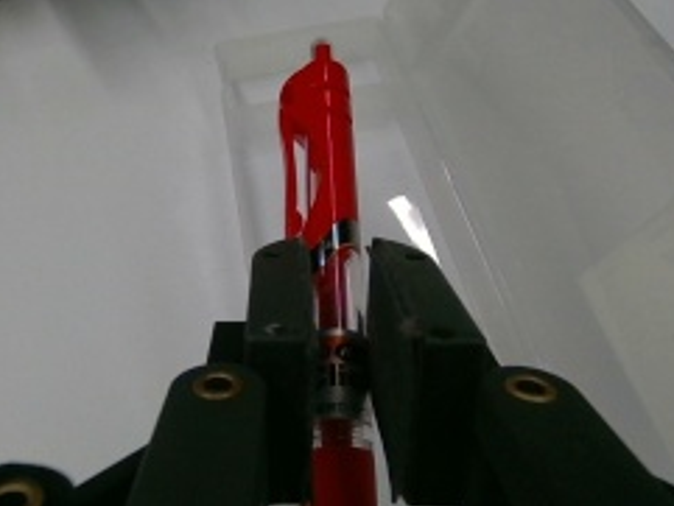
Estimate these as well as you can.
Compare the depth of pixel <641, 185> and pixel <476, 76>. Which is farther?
pixel <476, 76>
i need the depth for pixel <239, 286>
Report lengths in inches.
8.1 inches
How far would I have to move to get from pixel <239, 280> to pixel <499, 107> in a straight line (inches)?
4.0 inches
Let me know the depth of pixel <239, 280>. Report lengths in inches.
8.2 inches
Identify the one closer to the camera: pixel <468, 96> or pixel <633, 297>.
pixel <633, 297>
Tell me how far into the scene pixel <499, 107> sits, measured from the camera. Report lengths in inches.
7.8 inches
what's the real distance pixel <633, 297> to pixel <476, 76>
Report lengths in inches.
3.7 inches
